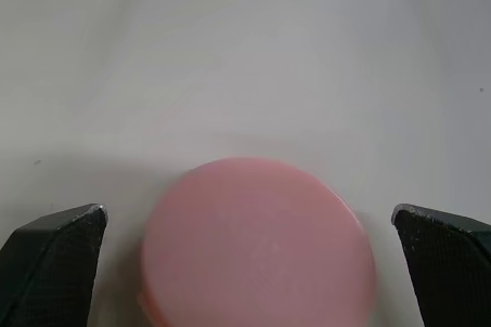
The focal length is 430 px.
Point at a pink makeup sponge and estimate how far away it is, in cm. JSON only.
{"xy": [258, 266], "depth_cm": 9.6}
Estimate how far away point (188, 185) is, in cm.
10.4
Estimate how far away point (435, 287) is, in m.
0.083
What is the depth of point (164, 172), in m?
0.135
